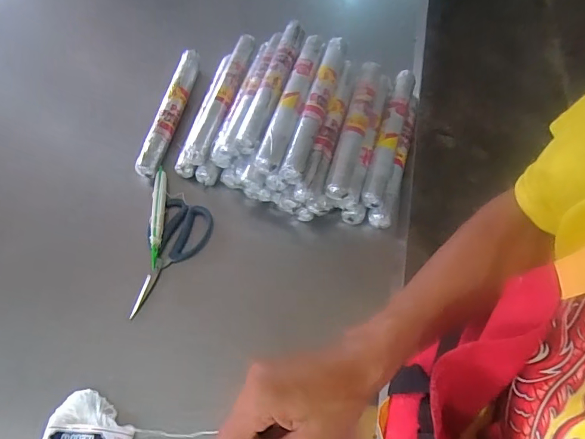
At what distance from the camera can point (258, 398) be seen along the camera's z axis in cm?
30.9

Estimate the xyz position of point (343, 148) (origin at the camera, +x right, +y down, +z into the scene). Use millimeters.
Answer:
(75, -105, 612)

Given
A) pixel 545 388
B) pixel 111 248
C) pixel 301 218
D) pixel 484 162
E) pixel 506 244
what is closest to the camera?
pixel 545 388

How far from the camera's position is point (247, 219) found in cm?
68.0

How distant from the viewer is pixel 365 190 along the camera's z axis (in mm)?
625

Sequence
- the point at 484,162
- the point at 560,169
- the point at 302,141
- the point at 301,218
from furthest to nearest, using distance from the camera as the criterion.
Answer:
the point at 484,162 → the point at 301,218 → the point at 302,141 → the point at 560,169

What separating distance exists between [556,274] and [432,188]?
1.67m

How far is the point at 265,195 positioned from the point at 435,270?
313 mm

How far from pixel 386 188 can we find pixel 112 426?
49.6 centimetres

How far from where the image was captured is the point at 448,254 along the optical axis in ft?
1.26

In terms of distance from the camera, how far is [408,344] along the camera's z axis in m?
0.34

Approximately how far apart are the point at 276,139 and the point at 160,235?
0.726 ft

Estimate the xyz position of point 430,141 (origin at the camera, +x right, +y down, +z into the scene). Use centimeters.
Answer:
(60.4, -34.2, 182.9)

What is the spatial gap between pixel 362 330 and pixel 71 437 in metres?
0.37

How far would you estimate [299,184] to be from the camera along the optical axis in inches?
22.82

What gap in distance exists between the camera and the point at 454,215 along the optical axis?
1.92 m

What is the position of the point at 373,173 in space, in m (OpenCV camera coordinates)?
(0.125, -0.071, 0.646)

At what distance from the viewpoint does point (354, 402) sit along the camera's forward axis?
0.32m

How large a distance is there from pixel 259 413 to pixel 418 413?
21.1 centimetres

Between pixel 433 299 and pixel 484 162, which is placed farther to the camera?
pixel 484 162

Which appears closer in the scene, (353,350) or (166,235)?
(353,350)

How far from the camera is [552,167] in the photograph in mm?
337

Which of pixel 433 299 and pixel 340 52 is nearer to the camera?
pixel 433 299
